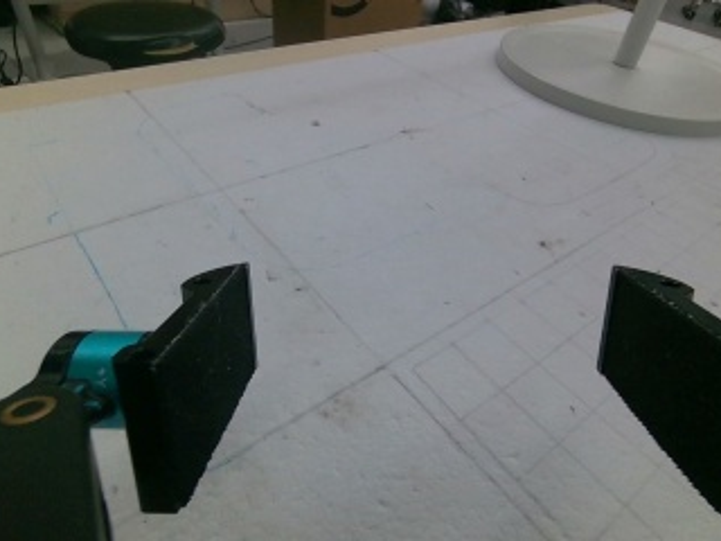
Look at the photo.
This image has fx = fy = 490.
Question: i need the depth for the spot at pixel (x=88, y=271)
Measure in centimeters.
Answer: 19.2 centimeters.

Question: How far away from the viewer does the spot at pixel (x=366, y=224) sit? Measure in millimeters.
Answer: 229 millimeters.

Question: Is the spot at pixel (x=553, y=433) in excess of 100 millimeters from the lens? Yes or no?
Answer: Yes.

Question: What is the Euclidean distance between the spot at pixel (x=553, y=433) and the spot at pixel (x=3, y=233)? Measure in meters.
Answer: 0.225 meters.

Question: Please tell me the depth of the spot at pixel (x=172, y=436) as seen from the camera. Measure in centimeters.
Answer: 6.9 centimeters.

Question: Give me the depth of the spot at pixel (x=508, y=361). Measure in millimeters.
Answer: 173 millimeters.

